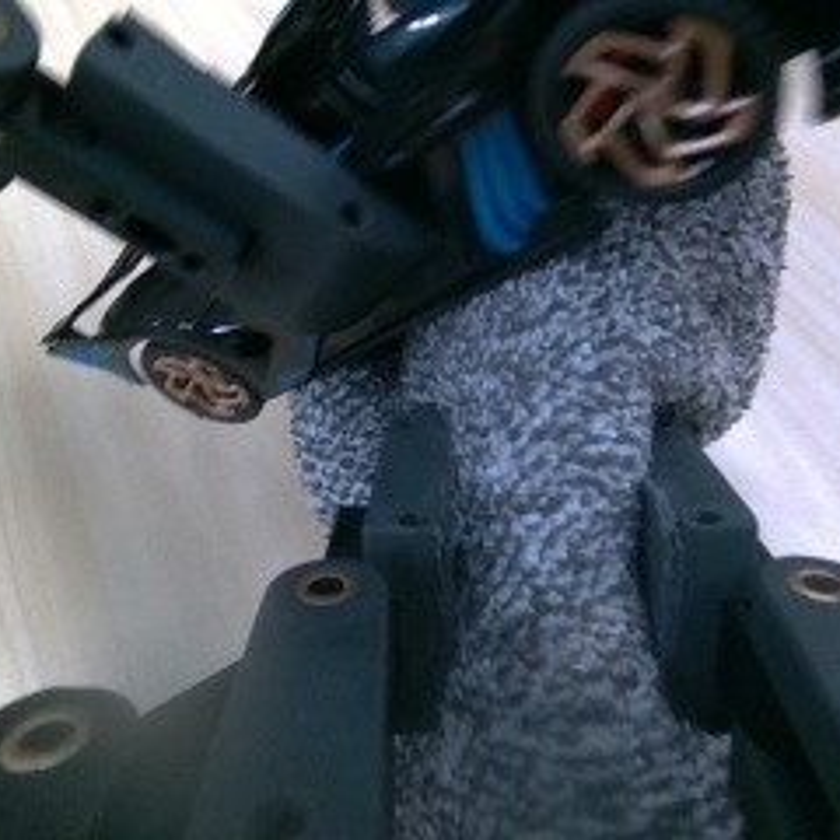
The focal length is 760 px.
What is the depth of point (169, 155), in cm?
7.4
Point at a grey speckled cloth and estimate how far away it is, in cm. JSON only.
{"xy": [624, 334], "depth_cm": 8.9}
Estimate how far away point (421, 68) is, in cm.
7.6
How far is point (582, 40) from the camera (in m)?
0.06
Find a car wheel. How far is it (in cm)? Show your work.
Pixel: (649, 110)
Edges: (530, 101), (775, 101)
Size in the image = 775 - 530 = 245 px
Actual size ~ 2.1 cm
Distance from the camera = focal length * actual size / size in the image = 760 * 2.1 / 245 = 6.5 cm
